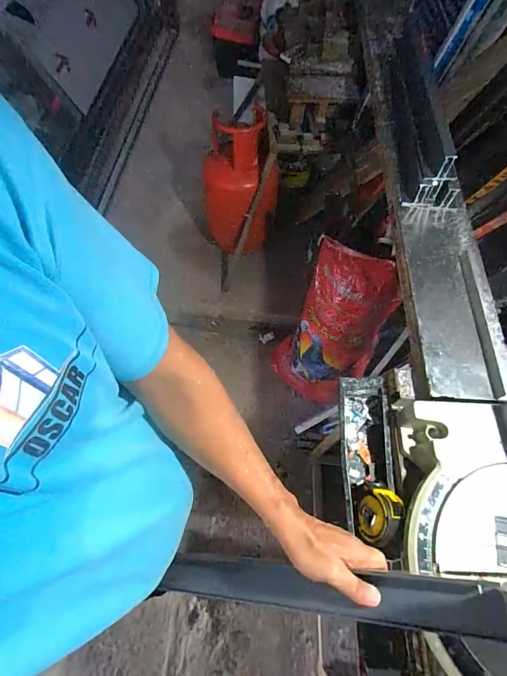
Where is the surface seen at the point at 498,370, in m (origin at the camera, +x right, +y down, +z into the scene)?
(0.395, 0.053, 0.595)

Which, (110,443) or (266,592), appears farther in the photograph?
(266,592)

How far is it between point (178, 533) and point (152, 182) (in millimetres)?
1588

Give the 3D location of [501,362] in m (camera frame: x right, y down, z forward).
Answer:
(0.408, 0.041, 0.607)

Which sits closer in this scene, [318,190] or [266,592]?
[266,592]

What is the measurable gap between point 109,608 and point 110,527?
3.09 inches

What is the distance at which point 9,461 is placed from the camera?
21.4cm

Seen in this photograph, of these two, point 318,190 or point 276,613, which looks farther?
point 318,190

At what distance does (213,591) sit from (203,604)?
0.872m

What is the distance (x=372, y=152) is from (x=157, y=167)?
2.922ft

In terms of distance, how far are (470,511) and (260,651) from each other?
0.986 m

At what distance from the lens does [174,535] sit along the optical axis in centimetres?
41.4

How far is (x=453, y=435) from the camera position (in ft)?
1.836

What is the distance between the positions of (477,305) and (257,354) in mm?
1000

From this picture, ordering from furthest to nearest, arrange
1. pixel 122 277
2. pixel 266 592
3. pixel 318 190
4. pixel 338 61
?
pixel 318 190
pixel 338 61
pixel 266 592
pixel 122 277

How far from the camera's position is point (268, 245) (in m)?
1.593

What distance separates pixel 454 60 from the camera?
1.131 metres

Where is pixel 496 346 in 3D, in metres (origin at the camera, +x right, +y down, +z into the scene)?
(0.411, 0.014, 0.623)

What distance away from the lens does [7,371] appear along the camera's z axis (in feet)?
0.649

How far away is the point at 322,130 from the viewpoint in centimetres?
122.9

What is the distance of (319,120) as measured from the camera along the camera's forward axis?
1.214 m

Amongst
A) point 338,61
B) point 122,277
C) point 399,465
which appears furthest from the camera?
point 338,61

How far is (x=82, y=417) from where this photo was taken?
0.263 metres
